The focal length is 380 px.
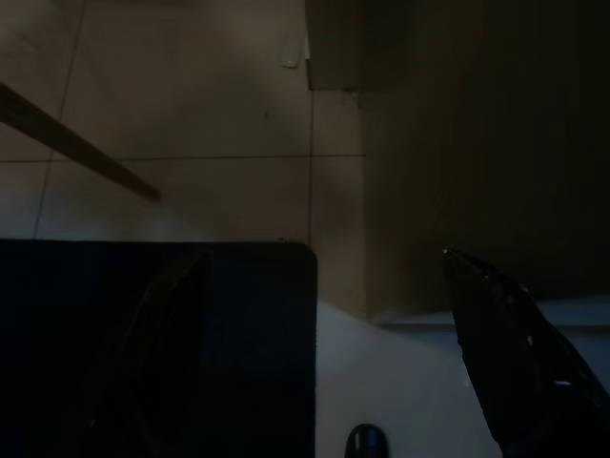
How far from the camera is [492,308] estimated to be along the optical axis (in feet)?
0.272

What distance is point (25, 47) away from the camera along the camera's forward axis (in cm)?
89.8

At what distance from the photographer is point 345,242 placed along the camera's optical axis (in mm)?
721

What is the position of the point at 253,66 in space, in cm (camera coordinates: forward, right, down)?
(86.0, -11.9, -36.8)

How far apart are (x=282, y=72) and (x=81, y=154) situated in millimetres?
469

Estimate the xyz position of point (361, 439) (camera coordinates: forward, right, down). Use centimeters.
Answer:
(62.4, 9.3, 34.8)

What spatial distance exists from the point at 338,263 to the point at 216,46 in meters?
0.582

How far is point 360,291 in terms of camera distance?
692mm

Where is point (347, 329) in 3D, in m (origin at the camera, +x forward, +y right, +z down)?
(0.677, 0.075, 0.179)

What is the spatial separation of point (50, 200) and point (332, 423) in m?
0.723

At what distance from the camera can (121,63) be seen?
877 mm

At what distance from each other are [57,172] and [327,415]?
2.442 ft

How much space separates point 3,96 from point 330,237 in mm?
523

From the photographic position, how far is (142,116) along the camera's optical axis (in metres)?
0.847

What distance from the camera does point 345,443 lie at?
2.068 feet

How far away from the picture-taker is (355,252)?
2.342 ft

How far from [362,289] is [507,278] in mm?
618

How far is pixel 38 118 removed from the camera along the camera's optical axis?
488 mm
